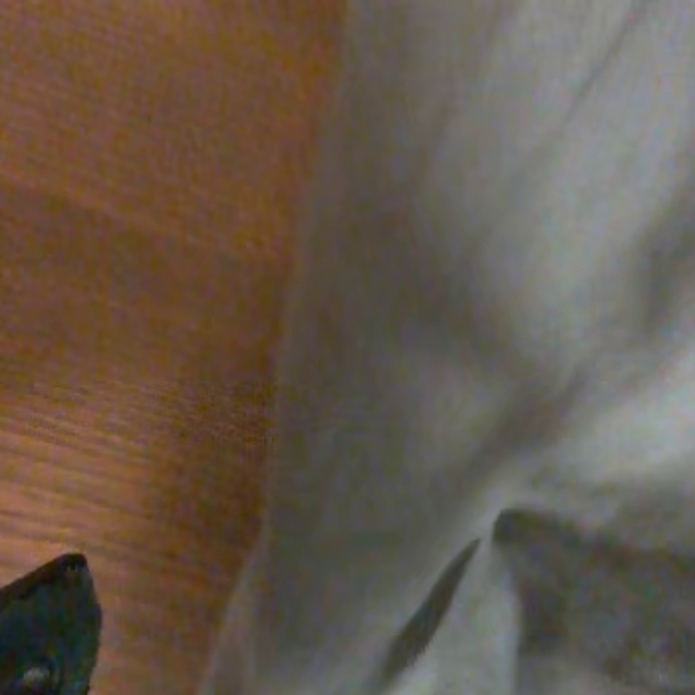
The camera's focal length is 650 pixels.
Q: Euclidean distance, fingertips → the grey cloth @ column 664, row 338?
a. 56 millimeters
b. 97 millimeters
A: b
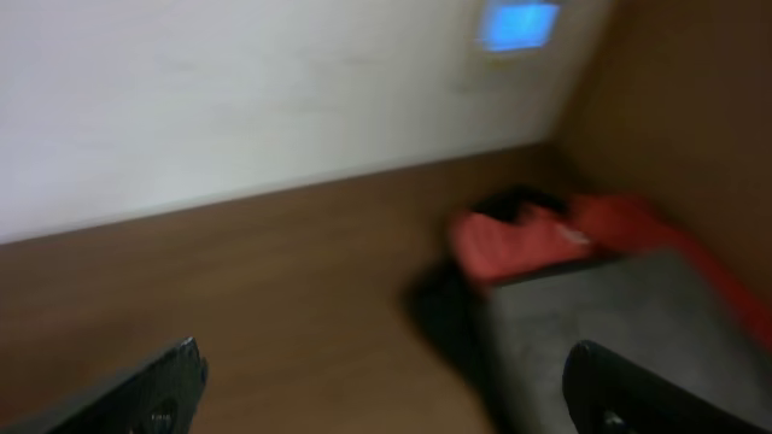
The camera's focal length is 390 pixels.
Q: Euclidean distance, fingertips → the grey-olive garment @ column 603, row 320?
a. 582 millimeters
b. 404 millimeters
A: b
